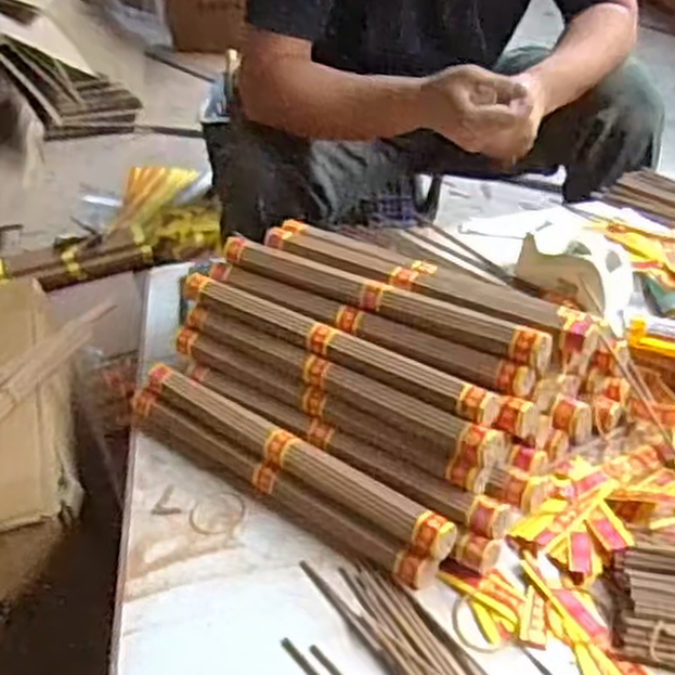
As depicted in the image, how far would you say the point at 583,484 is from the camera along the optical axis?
2.146 ft

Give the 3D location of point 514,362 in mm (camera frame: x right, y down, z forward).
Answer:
(129, 18, 627)

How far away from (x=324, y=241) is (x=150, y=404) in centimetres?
21.6

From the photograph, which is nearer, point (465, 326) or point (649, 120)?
point (465, 326)

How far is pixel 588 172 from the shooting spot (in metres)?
1.194

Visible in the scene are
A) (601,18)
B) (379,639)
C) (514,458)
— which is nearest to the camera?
(379,639)

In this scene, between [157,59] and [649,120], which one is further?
[157,59]

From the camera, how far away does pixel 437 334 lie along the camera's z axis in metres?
0.662

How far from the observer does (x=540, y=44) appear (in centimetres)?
123.3

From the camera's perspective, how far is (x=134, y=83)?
269.9cm

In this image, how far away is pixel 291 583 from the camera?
612 millimetres

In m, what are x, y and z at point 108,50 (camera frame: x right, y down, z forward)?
(-0.688, -0.864, 2.608)

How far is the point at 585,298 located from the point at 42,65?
159.6cm

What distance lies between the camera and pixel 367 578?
61.0 cm

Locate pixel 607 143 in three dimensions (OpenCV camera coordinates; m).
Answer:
(0.368, -0.264, 1.175)

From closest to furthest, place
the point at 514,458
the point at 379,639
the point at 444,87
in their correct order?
the point at 379,639 → the point at 514,458 → the point at 444,87

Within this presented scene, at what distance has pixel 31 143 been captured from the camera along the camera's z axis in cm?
218.1

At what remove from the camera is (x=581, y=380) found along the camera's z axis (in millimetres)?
706

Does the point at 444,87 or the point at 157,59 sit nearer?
the point at 444,87

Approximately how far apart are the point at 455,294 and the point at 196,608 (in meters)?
0.306

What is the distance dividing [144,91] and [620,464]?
2.390 m

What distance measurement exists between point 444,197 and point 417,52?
685 millimetres

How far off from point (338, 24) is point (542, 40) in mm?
300
